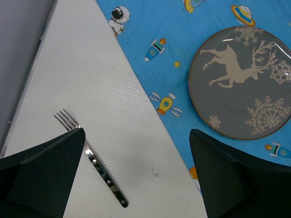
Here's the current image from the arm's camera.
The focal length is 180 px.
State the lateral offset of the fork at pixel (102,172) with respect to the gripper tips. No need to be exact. 0.07 m left
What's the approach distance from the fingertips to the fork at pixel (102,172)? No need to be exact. 0.04 m
